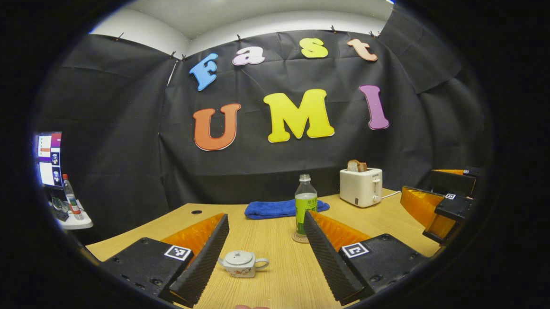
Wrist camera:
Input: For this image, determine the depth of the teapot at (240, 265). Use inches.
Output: The teapot at (240, 265) sits about 7 in away.
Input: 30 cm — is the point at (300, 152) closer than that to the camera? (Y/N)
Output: N
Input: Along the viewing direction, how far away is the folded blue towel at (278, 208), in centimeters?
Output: Somewhere near 58 cm.
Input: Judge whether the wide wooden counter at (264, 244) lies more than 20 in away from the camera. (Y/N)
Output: N
